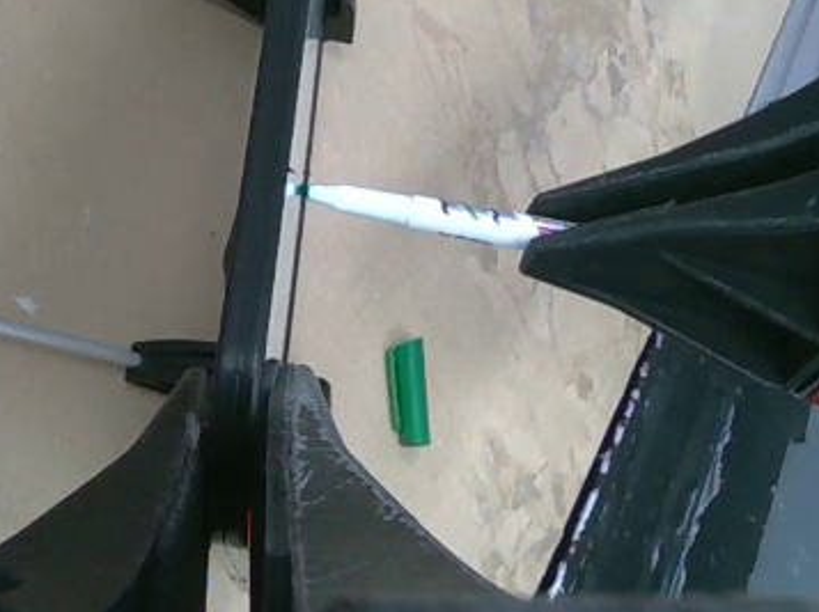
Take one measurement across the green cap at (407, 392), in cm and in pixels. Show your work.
Actual size ≈ 3.9 cm
Edge pixels: (404, 343), (411, 446)
Size in the image = sqrt((411 - 404)^2 + (446 - 343)^2) = 103 px
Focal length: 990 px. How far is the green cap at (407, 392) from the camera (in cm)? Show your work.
Distance = focal length * actual size / size in the image = 990 * 3.9 / 103 = 37.5 cm
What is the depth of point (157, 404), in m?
0.319
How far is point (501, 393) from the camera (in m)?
0.422
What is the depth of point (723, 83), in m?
0.630
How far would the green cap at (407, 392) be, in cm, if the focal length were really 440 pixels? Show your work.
Distance = focal length * actual size / size in the image = 440 * 3.9 / 103 = 16.7 cm
